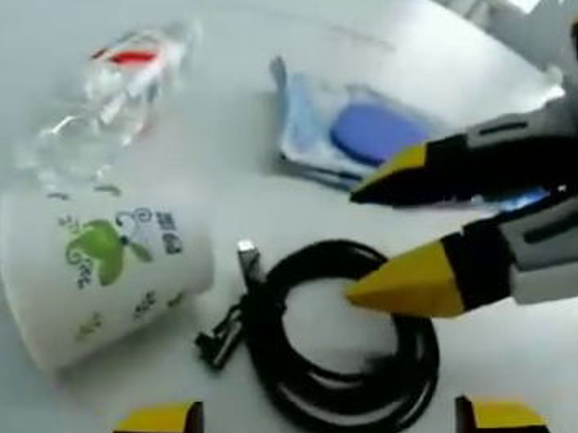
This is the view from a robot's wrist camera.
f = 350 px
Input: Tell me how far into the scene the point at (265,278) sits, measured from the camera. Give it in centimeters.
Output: 17.6 cm
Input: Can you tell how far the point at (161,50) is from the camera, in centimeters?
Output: 19.3 cm
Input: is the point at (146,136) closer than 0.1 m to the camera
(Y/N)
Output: N
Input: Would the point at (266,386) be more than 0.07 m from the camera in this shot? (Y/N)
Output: Y
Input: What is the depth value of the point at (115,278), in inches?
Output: 4.2 in
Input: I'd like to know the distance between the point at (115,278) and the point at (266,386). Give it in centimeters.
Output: 8.2 cm
